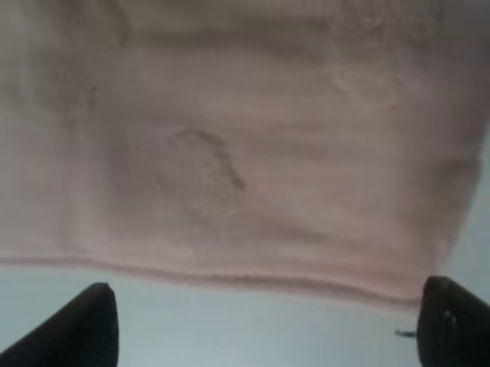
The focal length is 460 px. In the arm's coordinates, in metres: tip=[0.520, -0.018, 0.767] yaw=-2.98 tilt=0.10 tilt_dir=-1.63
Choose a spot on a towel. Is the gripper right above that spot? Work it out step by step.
Towel: at (285, 145)
Where the gripper would land: (255, 239)
Error right in the picture ≈ 0.010 m
Error up in the picture ≈ 0.034 m
Picture right, in the arm's axes = (cos(yaw), sin(yaw)) = (cos(-2.98), sin(-2.98)) = (-0.987, -0.161)
Picture up, in the arm's axes = (-sin(yaw), cos(yaw)) = (0.161, -0.987)
Move = error right * picture right + error up * picture up = 0.010 * (-0.987, -0.161) + 0.034 * (0.161, -0.987) = (-0.004, -0.035) m
Target = tip + move = (0.520, -0.018) + (-0.004, -0.035) = (0.516, -0.053) m
Distance to move = sqrt((-0.004)^2 + (-0.035)^2) = 0.035 m
Lined up (within 0.02 m)? 0.035 >= 0.02, so no
